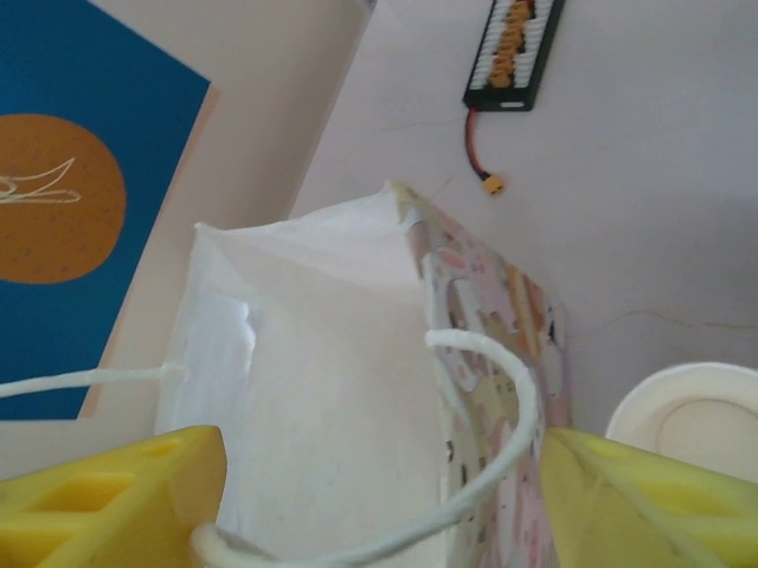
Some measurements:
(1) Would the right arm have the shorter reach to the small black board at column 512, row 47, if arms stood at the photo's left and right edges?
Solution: yes
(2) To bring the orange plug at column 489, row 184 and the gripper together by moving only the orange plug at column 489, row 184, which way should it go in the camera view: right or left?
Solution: left
